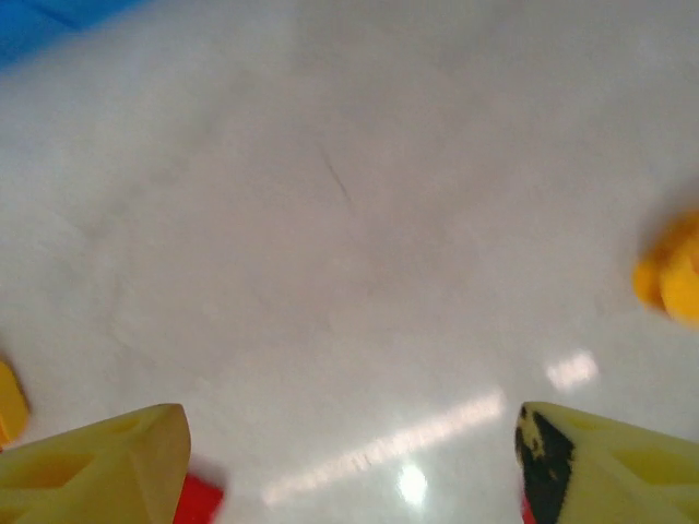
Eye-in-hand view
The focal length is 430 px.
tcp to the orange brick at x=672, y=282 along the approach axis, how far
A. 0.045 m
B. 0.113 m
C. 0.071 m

B

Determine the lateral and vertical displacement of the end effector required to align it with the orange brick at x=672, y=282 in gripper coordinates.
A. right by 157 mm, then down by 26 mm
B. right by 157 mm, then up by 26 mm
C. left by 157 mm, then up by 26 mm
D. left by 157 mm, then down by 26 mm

A

